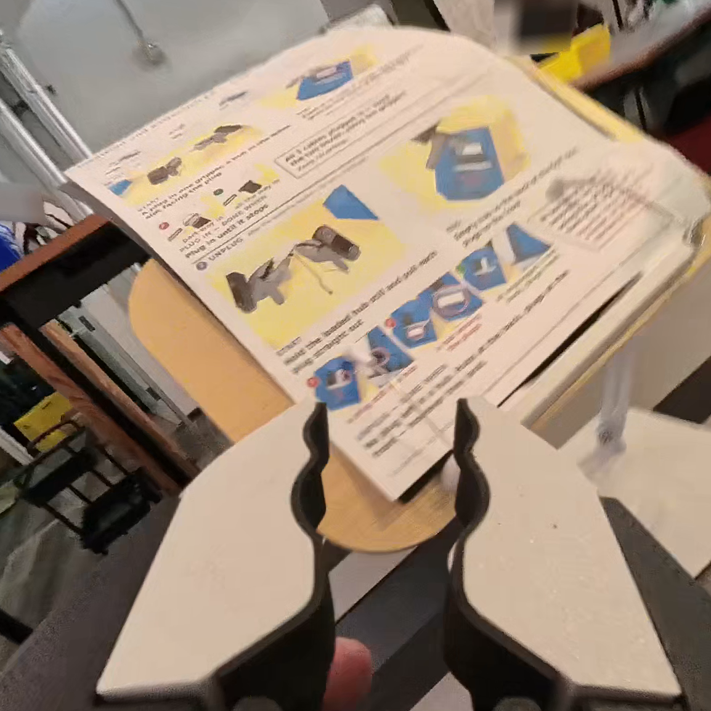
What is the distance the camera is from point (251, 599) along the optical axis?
68 millimetres

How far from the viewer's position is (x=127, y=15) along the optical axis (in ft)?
13.144

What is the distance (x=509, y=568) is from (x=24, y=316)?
1.511 metres

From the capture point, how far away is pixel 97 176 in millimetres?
434

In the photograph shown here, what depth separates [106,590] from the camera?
72mm

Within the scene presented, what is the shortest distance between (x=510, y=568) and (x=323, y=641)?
31mm

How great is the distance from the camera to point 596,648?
58 millimetres

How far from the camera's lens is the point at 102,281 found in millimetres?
1384

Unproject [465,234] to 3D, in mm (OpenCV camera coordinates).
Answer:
(69, -70, 321)

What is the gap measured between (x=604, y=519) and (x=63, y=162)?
14.676 ft

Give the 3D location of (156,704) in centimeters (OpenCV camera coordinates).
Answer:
(-2.4, 4.3, 5.5)

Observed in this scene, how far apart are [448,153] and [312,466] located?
30.6 centimetres

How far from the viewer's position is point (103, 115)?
4.002 m

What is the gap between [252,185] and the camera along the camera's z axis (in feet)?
1.154

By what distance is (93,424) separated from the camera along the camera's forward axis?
2383 millimetres

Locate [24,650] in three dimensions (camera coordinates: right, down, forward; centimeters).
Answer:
(-4.4, 3.9, 6.3)
